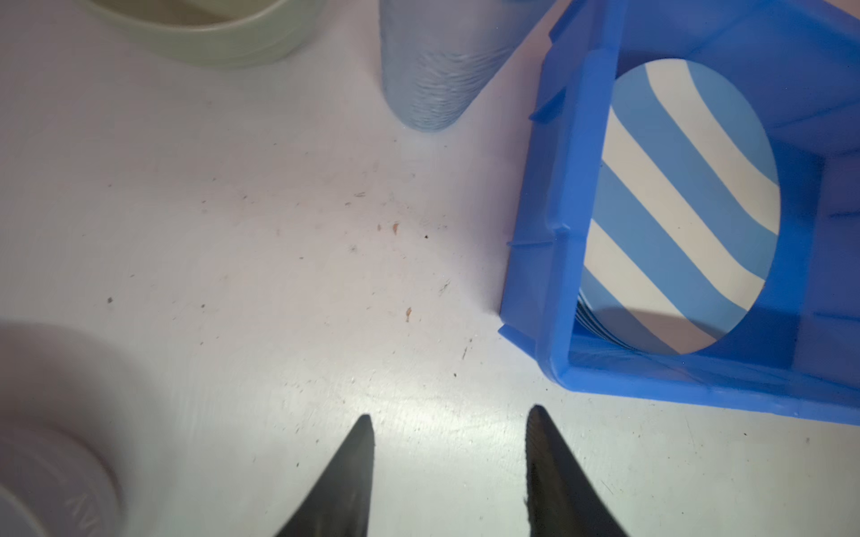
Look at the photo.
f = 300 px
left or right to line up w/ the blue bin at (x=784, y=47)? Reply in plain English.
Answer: Measured against the claw, the blue bin lies right.
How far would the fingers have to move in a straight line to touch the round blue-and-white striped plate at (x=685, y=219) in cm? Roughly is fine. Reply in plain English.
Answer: The straight-line distance between the gripper tips and the round blue-and-white striped plate is 25 centimeters.
